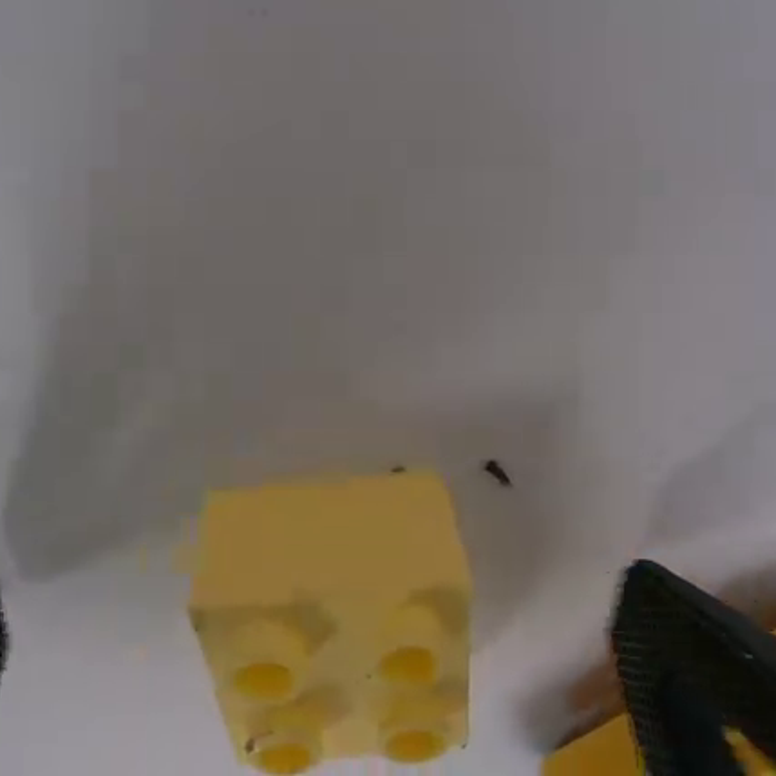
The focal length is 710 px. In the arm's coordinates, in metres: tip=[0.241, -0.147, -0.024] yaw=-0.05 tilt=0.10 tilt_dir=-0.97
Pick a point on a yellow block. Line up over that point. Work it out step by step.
Yellow block: pixel (331, 568)
Going straight down, the gripper lands at: (310, 604)
Offset right in the picture ≈ 0.002 m
Offset up in the picture ≈ 0.019 m
Picture right, in the arm's axes = (cos(yaw), sin(yaw)) = (cos(-0.05), sin(-0.05)) = (0.999, -0.050)
Picture up, in the arm's axes = (-sin(yaw), cos(yaw)) = (0.050, 0.999)
Move = offset right × picture right + offset up × picture up = 0.002 × (0.999, -0.050) + 0.019 × (0.050, 0.999) = (0.003, 0.019) m
Target = tip + move = (0.241, -0.147) + (0.003, 0.019) = (0.244, -0.128) m
Length of the move = √(0.003² + 0.019²) = 0.019 m
Lined up before moving (within 0.02 m)? 0.019 < 0.02, so yes
